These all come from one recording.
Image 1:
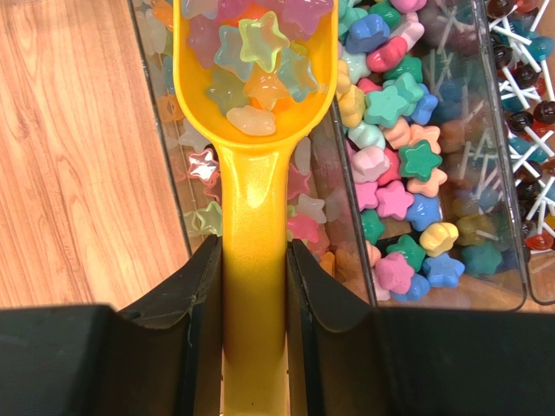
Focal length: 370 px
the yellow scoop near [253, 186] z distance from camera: 11 centimeters
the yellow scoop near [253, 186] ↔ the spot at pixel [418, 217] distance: 15 centimeters
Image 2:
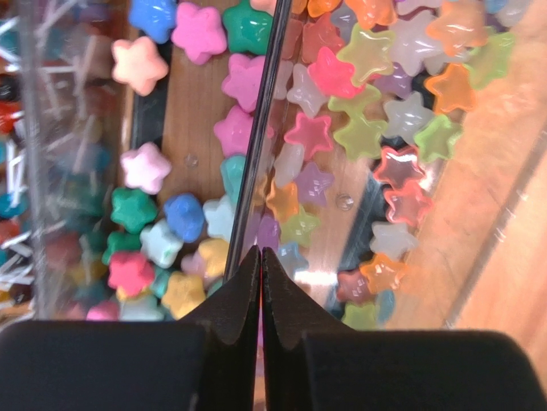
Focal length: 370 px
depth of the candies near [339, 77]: 14 centimeters
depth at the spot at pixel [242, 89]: 15 centimeters
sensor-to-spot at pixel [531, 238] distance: 17 centimeters
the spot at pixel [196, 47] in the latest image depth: 15 centimeters
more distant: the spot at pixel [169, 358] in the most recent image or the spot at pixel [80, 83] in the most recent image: the spot at pixel [80, 83] in the most recent image
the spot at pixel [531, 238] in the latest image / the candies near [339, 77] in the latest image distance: 12 centimeters
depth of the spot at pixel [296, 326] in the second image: 8 centimeters
